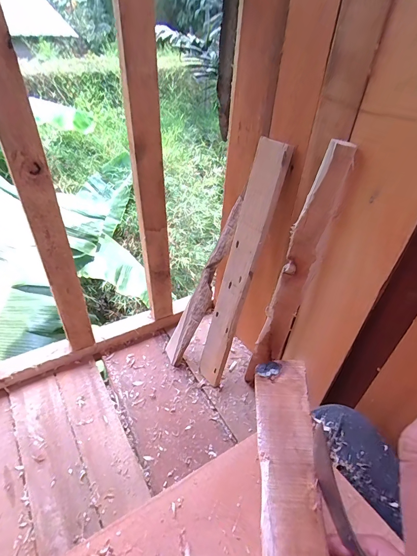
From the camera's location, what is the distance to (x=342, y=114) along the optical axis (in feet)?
1.351

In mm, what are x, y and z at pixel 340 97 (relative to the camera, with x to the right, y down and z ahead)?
(166, -227, 400)

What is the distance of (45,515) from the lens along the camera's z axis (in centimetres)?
51.8

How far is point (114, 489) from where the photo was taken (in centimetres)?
55.3

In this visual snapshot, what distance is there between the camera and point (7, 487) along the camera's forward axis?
0.544 m

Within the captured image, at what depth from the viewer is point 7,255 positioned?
4.627 feet

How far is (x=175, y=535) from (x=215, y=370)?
377 millimetres

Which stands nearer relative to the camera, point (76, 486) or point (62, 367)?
point (76, 486)

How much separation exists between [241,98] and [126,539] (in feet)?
2.041

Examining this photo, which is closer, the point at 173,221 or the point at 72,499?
the point at 72,499

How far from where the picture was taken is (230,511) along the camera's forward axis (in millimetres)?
355

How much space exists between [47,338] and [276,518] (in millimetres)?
1181

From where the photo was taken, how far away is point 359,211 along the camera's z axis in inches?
19.46

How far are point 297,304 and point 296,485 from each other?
304 millimetres

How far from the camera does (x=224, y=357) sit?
0.673 metres

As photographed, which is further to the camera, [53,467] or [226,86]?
[226,86]

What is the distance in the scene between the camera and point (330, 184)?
0.433 meters

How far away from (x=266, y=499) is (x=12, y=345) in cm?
123.0

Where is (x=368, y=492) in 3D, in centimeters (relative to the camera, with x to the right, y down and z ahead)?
(20.2, 27.1, 40.2)

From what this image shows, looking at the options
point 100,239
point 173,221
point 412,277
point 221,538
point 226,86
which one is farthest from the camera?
point 173,221

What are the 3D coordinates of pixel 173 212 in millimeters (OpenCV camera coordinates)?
(-311, -577, 2811)

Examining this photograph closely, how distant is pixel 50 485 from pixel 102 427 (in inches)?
4.73

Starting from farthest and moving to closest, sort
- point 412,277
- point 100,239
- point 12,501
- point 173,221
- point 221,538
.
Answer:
point 173,221
point 100,239
point 12,501
point 412,277
point 221,538
